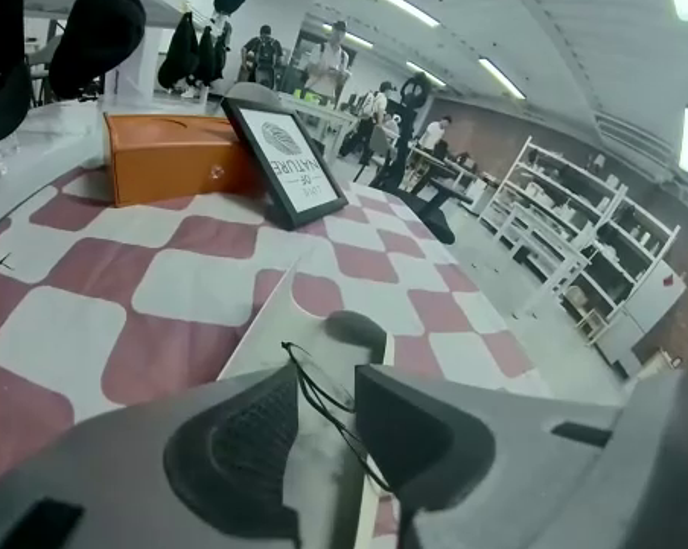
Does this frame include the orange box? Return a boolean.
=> True
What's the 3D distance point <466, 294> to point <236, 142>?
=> I'd say 38.6 centimetres.
